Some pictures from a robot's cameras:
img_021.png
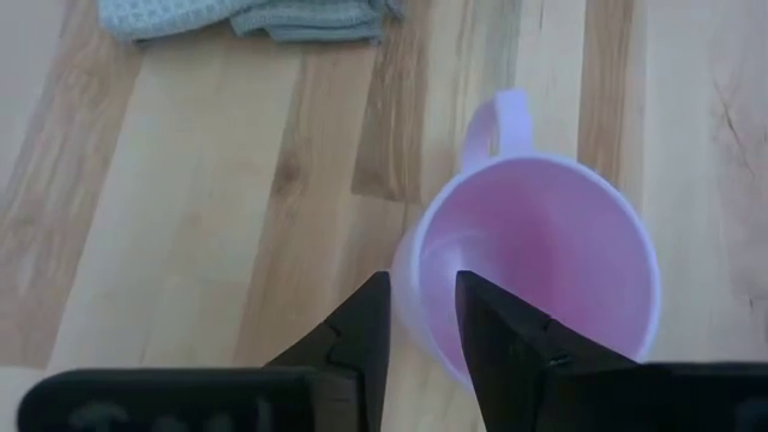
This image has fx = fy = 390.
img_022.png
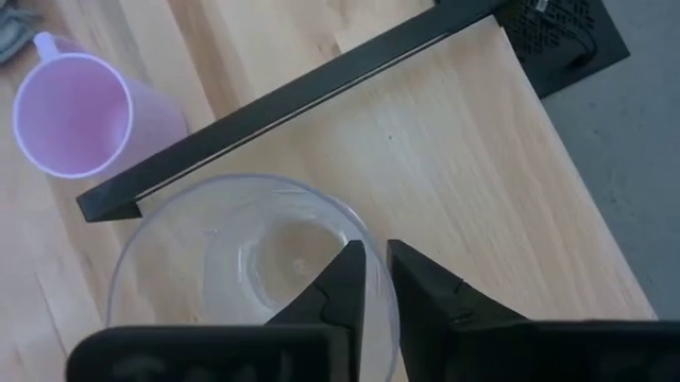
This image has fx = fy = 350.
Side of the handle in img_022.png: left.
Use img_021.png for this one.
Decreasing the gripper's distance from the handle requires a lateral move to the right.
